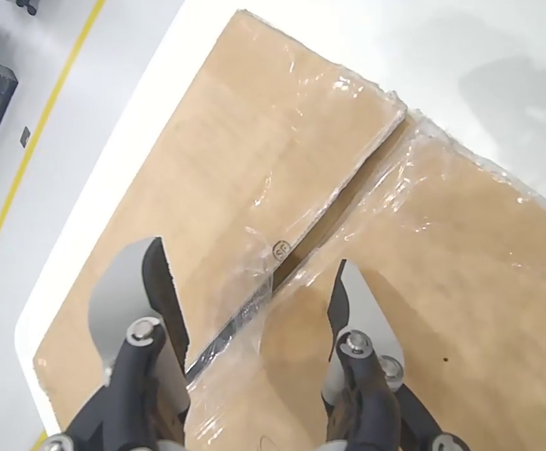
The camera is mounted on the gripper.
Measure point 226,117 to point 33,435, straight line.
A) 4810 mm B) 2290 mm C) 10102 mm
-> B)
distance camera point 421,315
A) 112 mm B) 64 mm
-> A)
I want to know how far point 16,53 is from the camera.
A) 241 mm B) 1074 mm C) 509 mm D) 2266 mm
-> D)
